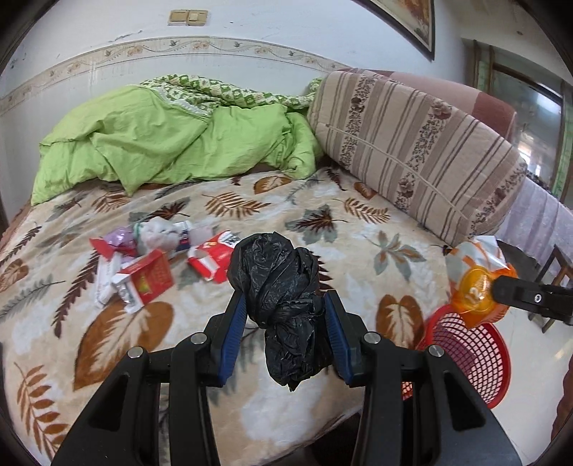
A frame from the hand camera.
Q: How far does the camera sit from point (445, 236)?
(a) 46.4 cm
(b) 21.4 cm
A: a
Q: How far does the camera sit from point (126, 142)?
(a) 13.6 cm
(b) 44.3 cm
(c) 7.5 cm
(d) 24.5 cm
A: b
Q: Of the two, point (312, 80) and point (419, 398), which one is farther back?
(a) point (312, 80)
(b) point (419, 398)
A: a
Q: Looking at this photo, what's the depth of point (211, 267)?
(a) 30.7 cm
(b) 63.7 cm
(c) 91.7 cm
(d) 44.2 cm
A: a
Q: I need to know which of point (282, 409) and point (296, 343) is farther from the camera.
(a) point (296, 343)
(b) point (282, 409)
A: b
